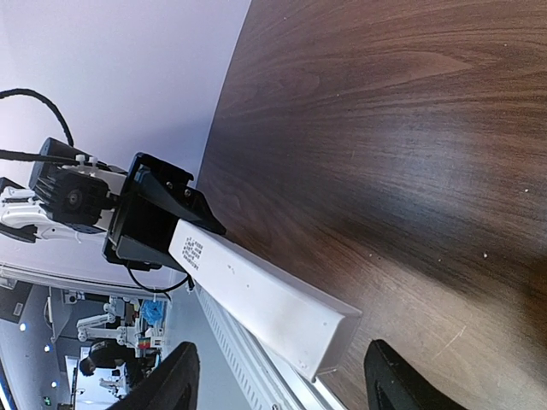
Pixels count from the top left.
more distant: pixel (476, 289) or pixel (359, 80)	pixel (359, 80)
pixel (214, 354) range from camera	42.8 centimeters
pixel (145, 265) depth estimate	24.4 centimeters
pixel (164, 389) depth value	6.2 centimeters
farther one between pixel (192, 202) and pixel (50, 129)	pixel (50, 129)
range pixel (164, 389) to pixel (192, 202)	18.3 centimeters
line length pixel (50, 129) to pixel (476, 289)	81.2 centimeters
